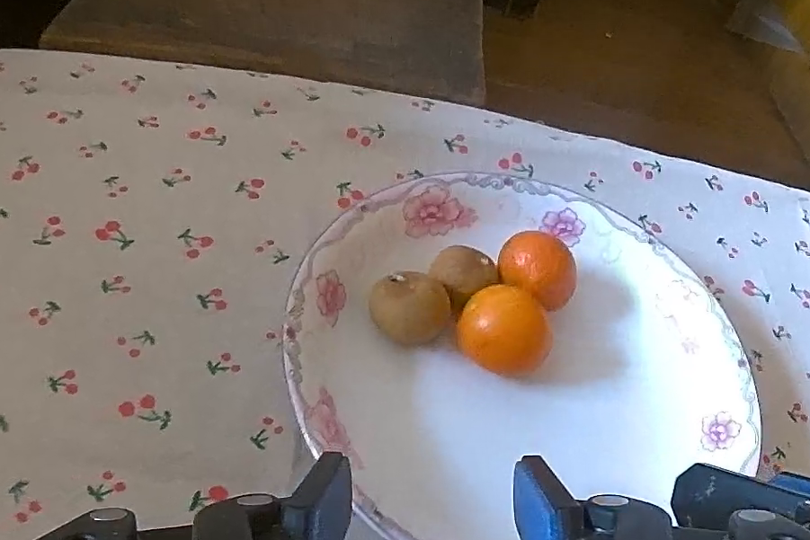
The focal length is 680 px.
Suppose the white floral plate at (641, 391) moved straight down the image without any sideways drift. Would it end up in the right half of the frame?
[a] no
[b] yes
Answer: b
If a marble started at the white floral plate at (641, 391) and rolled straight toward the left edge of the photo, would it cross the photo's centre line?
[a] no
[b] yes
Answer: b
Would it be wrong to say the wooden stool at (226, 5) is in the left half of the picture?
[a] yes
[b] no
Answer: b
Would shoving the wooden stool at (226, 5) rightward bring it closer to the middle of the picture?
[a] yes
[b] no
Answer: a
